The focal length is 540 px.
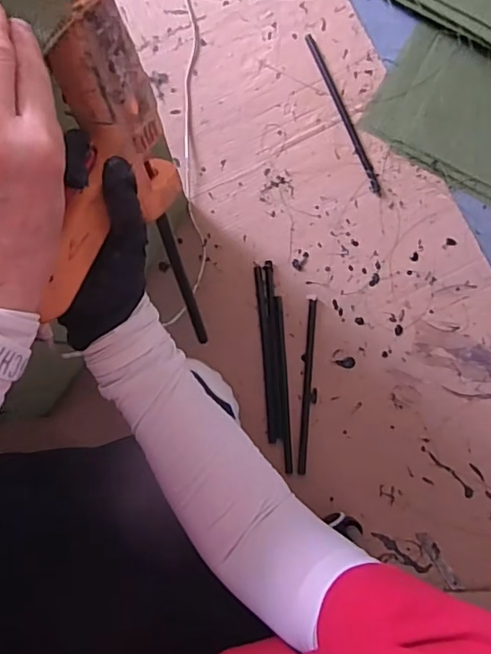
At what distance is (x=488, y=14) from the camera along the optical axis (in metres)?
0.79

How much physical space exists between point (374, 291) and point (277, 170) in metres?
0.24

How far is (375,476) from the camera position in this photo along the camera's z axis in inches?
32.11

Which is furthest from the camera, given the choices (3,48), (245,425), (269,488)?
(245,425)

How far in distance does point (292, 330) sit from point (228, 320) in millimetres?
98

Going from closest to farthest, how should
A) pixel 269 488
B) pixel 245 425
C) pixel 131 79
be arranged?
pixel 131 79 → pixel 269 488 → pixel 245 425

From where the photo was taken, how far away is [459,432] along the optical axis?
81.6 cm

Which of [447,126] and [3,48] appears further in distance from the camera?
[447,126]

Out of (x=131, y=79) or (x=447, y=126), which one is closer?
(x=131, y=79)

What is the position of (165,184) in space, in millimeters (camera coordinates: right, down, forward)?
(-60, -106, 398)

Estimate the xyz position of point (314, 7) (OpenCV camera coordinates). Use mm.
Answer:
(109, -504, 846)

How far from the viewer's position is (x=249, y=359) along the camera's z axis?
81.4cm

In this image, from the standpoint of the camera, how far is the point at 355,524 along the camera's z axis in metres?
0.77

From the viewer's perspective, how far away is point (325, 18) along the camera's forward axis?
84.6 cm

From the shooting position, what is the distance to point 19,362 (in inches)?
11.01

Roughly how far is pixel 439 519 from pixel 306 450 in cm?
22.6

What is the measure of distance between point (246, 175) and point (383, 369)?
0.37 meters

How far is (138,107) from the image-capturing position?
34.4 centimetres

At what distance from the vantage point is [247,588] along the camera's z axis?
0.40 m

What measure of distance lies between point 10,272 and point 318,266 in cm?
61.5

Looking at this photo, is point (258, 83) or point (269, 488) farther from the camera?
point (258, 83)

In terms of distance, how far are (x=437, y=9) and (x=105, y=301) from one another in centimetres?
73.5

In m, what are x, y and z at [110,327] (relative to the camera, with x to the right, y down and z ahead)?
(-0.099, 0.000, 0.392)
